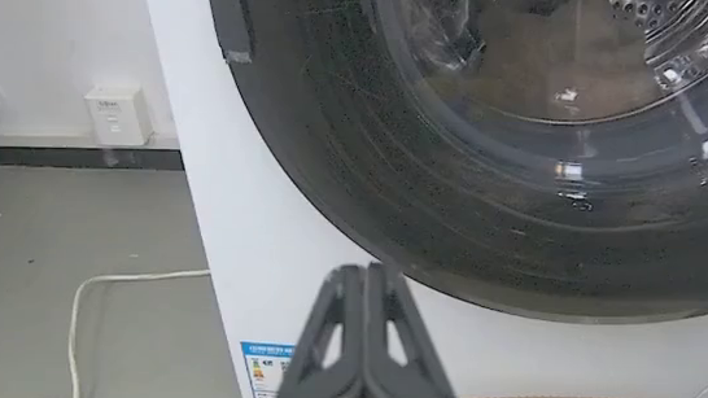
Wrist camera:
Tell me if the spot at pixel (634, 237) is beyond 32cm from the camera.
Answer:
yes
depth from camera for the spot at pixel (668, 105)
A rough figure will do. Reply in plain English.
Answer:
Estimated at 45cm.
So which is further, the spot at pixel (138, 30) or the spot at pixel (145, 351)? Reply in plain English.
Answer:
The spot at pixel (138, 30), by depth.
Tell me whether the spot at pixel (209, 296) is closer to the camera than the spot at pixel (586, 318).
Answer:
no
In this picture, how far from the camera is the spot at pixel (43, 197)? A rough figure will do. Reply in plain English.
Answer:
That's 117cm.
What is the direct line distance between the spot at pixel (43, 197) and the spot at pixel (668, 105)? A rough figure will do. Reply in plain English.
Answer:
About 107cm apart.
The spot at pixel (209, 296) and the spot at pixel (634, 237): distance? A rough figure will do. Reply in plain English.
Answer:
My estimate is 62cm.
